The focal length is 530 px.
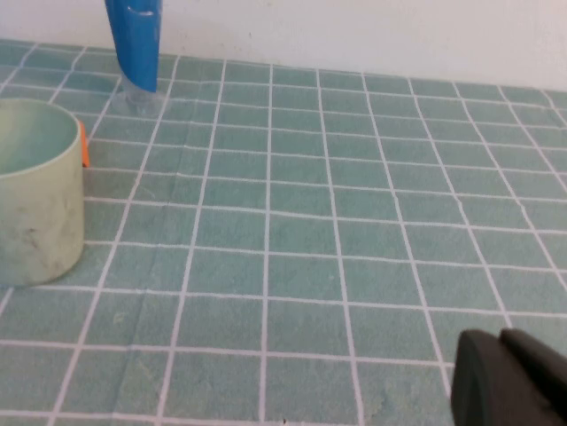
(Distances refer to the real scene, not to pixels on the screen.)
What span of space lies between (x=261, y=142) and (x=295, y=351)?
0.707ft

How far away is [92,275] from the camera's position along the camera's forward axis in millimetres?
321

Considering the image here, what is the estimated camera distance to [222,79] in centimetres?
54.2

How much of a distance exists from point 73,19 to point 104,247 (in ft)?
1.058

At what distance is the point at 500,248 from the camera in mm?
379

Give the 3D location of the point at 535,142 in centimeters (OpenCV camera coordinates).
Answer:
(23.9, -7.2, 49.9)

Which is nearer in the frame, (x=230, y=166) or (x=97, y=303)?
(x=97, y=303)

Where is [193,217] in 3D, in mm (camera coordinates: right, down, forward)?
(-58, -2, 371)

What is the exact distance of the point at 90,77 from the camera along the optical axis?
0.518m

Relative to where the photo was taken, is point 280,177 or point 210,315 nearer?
point 210,315

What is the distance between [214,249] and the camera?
34.8cm

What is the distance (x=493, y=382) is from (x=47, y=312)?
26.5 cm

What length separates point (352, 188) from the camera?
41.7 centimetres

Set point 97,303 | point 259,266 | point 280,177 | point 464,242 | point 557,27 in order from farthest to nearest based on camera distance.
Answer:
point 557,27
point 280,177
point 464,242
point 259,266
point 97,303

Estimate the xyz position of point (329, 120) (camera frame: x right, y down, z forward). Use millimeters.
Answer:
(48, -93, 496)

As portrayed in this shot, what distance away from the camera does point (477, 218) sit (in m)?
0.402

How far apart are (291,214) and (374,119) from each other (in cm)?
17.1

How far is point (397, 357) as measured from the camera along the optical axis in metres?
0.298

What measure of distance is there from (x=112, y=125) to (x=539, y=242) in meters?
0.349

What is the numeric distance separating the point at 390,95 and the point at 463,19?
0.106m

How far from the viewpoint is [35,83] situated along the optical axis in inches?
19.65

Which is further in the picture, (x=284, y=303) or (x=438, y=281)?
(x=438, y=281)

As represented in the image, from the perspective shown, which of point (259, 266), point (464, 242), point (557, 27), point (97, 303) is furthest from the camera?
point (557, 27)
